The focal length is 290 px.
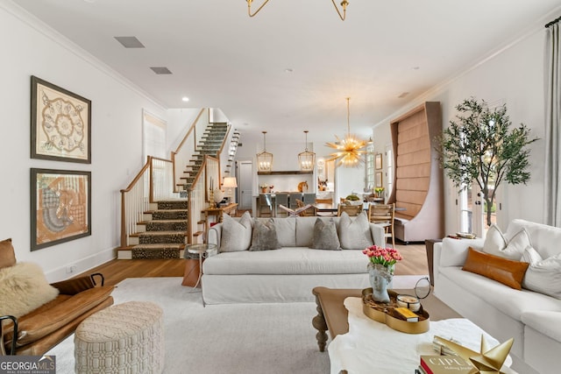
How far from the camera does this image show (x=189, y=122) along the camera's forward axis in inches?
365

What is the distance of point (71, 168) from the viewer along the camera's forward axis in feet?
13.5

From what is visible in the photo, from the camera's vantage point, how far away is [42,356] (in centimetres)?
173

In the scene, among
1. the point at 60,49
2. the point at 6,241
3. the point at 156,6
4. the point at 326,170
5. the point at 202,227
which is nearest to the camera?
the point at 6,241

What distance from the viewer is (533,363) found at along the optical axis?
1.85m

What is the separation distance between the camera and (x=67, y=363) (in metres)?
2.12

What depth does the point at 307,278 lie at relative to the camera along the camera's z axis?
10.6 feet

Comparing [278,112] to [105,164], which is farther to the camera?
[278,112]

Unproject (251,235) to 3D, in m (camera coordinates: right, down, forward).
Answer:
(-0.38, 0.63, 3.75)

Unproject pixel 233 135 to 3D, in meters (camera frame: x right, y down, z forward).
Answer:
(-1.63, -1.79, 9.97)

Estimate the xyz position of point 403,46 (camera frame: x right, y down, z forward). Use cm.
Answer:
(175, -200, 409)

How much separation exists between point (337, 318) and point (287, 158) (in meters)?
11.2

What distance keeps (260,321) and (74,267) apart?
3.05 m

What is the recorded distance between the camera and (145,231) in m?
5.77

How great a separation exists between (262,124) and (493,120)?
6676 mm

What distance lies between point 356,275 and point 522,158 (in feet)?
8.39

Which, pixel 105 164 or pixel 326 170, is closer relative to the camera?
pixel 105 164

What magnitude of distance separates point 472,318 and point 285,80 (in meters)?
4.57

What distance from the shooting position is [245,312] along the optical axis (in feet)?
9.78

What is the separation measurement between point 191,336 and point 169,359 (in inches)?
13.4

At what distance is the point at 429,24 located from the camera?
11.6ft

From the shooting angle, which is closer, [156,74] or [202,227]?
[156,74]

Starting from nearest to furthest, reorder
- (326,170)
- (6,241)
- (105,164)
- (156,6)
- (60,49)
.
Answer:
(6,241) < (156,6) < (60,49) < (105,164) < (326,170)
